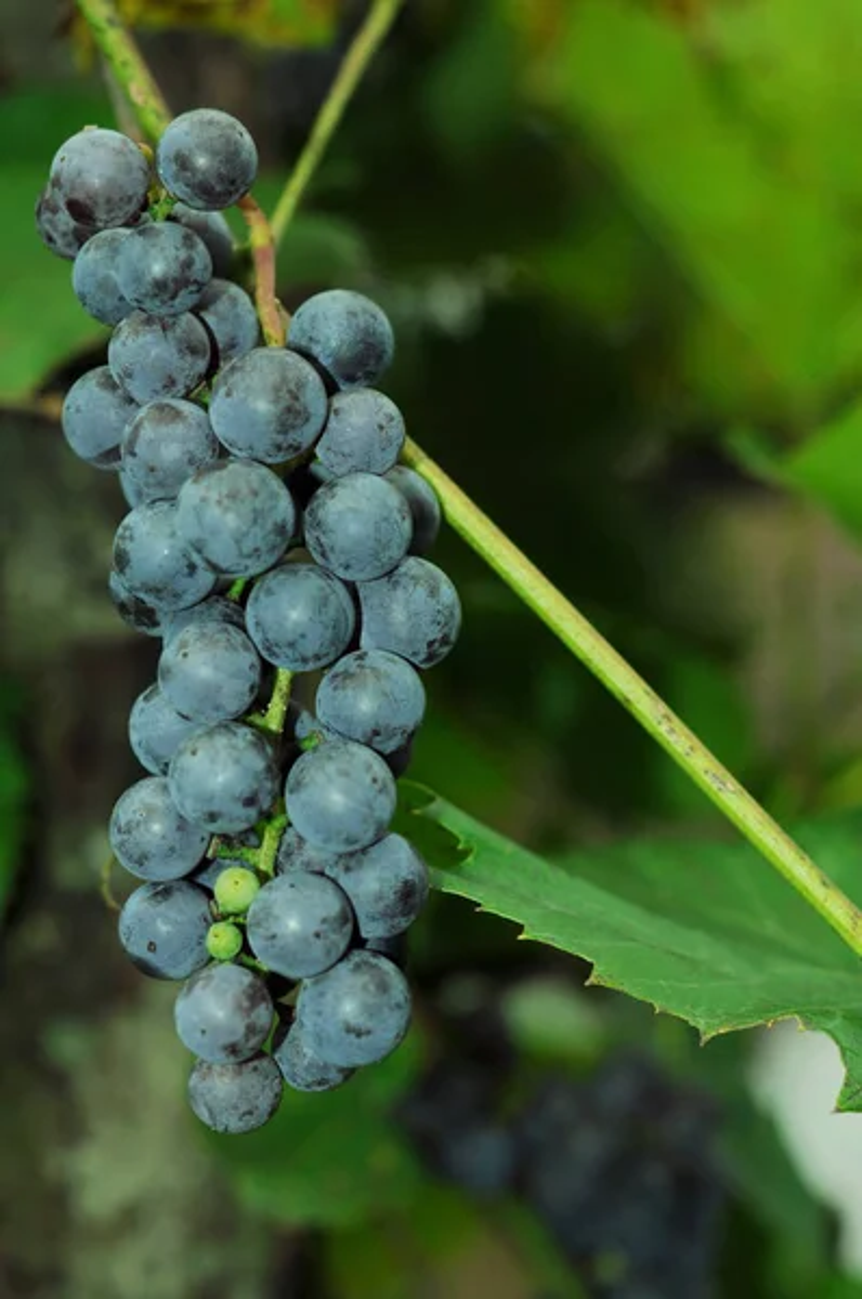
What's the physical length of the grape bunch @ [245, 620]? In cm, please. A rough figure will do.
About 13 cm
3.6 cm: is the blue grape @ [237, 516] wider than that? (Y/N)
N
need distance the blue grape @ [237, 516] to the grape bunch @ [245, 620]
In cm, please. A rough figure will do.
About 2 cm
